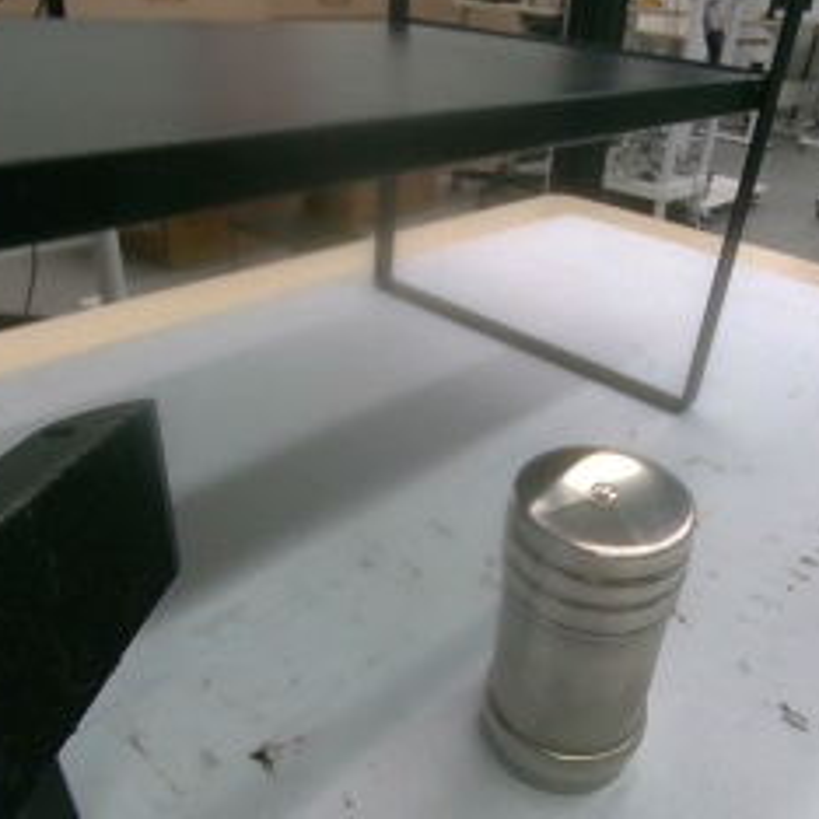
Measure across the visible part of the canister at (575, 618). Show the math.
True size ~ 3.5 cm
Opposite edges: (503, 605), (662, 634)
Size in pixels = sqrt((662 - 503)**2 + (634 - 605)**2) = 162 px
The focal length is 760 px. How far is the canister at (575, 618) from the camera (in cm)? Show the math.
Distance = focal length * true size / size in pixels = 760 * 3.5 / 162 = 16.4 cm
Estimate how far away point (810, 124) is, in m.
4.726
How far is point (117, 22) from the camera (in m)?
0.289
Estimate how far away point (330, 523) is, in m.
0.274
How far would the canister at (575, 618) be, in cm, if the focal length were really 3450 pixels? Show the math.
Distance = focal length * true size / size in pixels = 3450 * 3.5 / 162 = 74.5 cm
